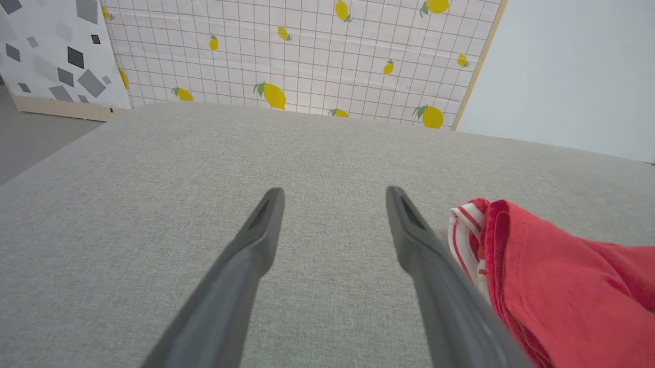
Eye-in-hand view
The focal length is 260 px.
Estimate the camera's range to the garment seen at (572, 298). 0.175m
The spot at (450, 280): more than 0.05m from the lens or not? yep
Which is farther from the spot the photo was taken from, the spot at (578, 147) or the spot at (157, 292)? the spot at (578, 147)
